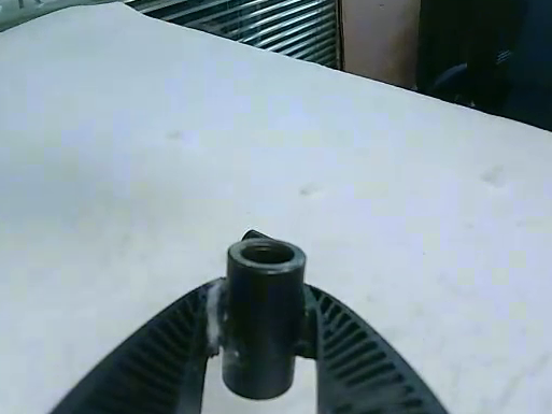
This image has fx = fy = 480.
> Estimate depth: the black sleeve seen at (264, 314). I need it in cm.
around 11.9 centimeters
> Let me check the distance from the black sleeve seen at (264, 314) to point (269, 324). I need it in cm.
around 0.3 centimeters
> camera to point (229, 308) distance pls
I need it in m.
around 0.124 meters
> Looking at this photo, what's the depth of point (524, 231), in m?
around 0.322 meters
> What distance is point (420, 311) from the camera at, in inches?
around 10.4 inches
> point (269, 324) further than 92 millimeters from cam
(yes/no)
yes
